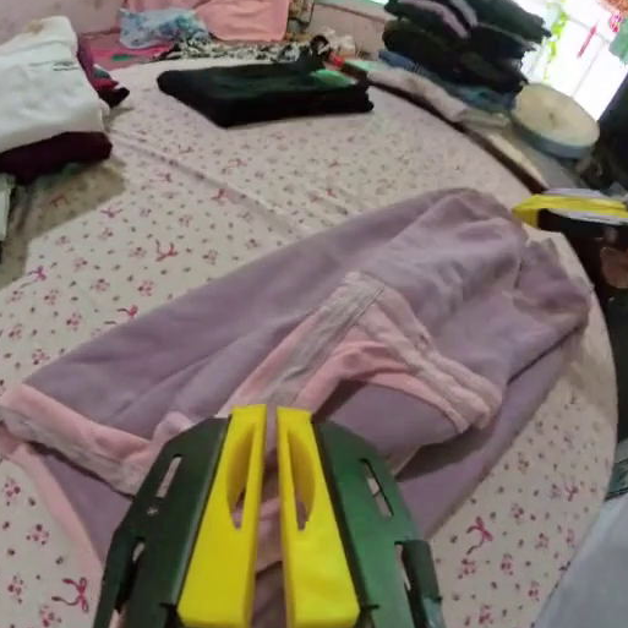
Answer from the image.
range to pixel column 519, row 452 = 28.5cm
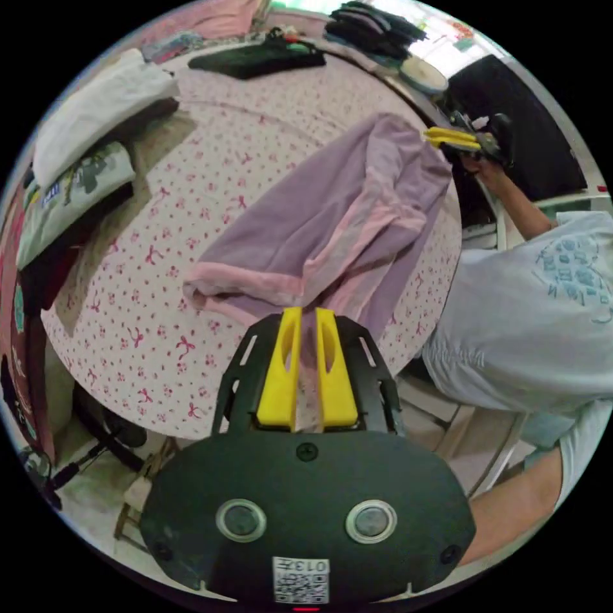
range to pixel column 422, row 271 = 33.2cm
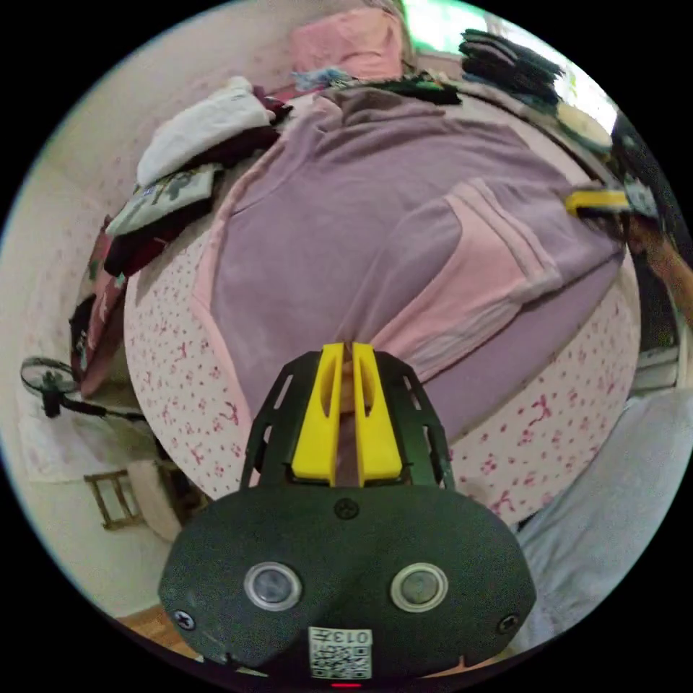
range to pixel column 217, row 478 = 18.4cm
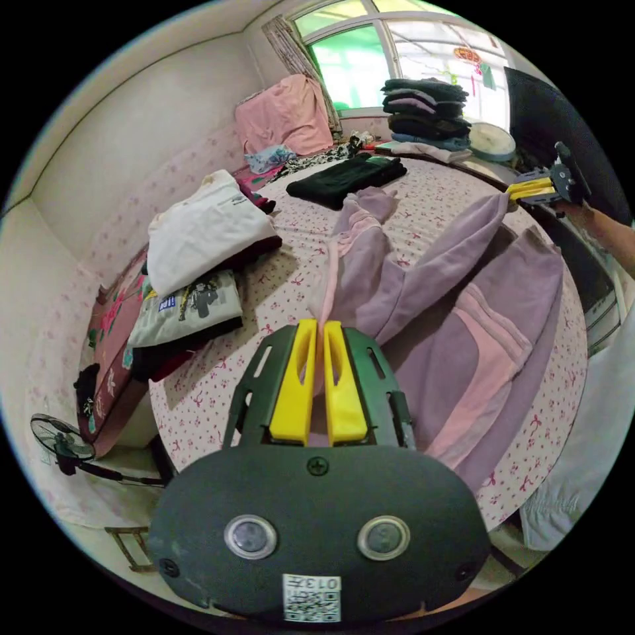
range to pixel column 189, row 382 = 32.3cm
